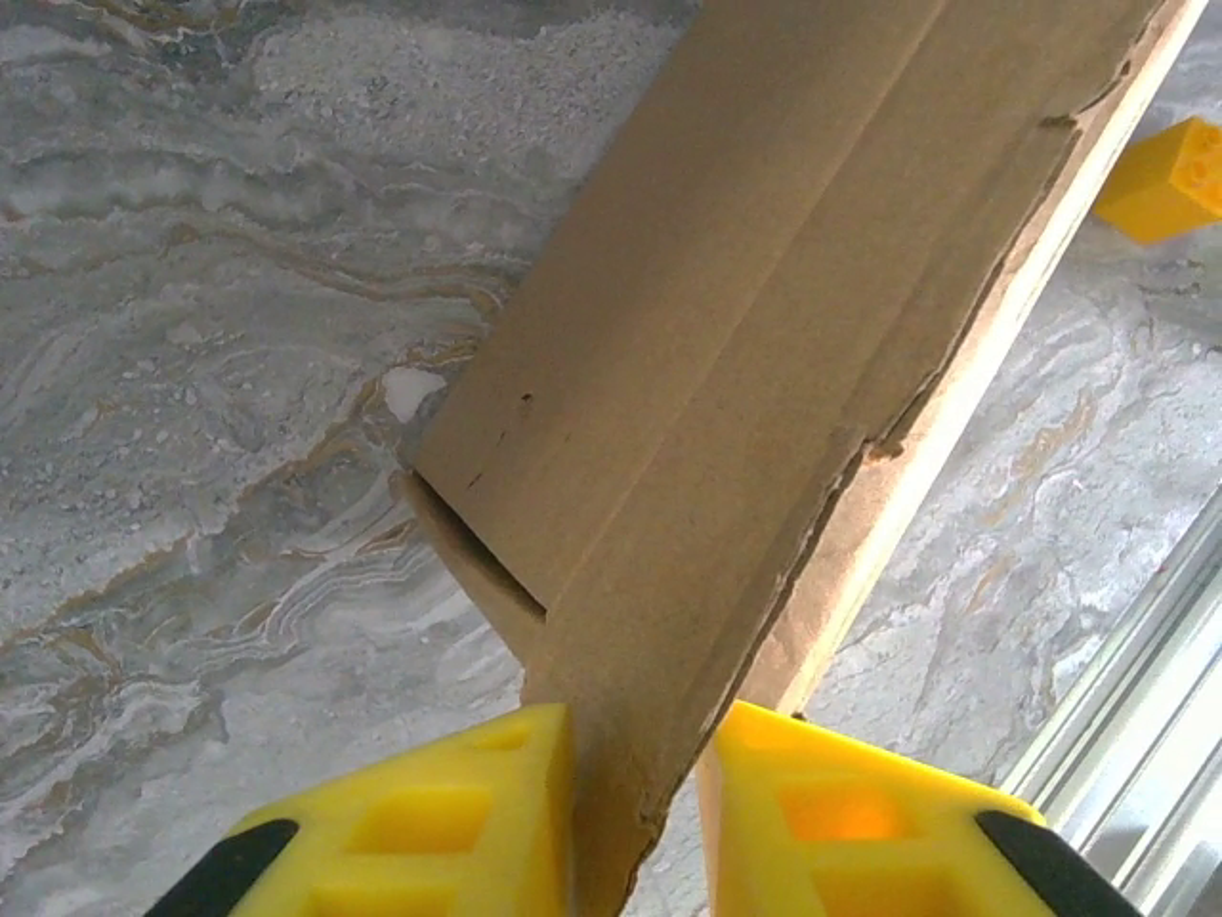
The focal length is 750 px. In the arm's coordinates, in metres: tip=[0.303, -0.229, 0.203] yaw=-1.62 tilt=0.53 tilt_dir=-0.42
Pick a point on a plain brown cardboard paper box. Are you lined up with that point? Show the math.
Plain brown cardboard paper box: at (816, 234)
Spot straight below the gripper: (630, 741)
Offset right in the image ≈ 0.030 m
Offset up in the image ≈ 0.070 m
Image right, in the arm's axes = (cos(yaw), sin(yaw)) = (cos(-1.62), sin(-1.62)) = (-0.049, -0.999)
Image up, in the arm's axes = (-sin(yaw), cos(yaw)) = (0.999, -0.049)
Move = offset right * image right + offset up * image up = 0.030 * (-0.049, -0.999) + 0.070 * (0.999, -0.049) = (0.068, -0.033) m
New position = tip + move = (0.303, -0.229) + (0.068, -0.033) = (0.371, -0.262) m
Length of the move = sqrt(0.068^2 + (-0.033)^2) = 0.076 m
Lined up (within 0.02 m)? 0.076 >= 0.02, so no
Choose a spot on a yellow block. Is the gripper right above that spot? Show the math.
Yellow block: at (1159, 191)
Spot straight below the gripper: (630, 741)
Offset right in the image ≈ 0.260 m
Offset up in the image ≈ 0.156 m
Image right, in the arm's axes = (cos(yaw), sin(yaw)) = (cos(-1.62), sin(-1.62)) = (-0.049, -0.999)
Image up, in the arm's axes = (-sin(yaw), cos(yaw)) = (0.999, -0.049)
Move = offset right * image right + offset up * image up = 0.260 * (-0.049, -0.999) + 0.156 * (0.999, -0.049) = (0.143, -0.267) m
New position = tip + move = (0.303, -0.229) + (0.143, -0.267) = (0.446, -0.496) m
Length of the move = sqrt(0.143^2 + (-0.267)^2) = 0.303 m
Lined up (within 0.02 m)? 0.303 >= 0.02, so no
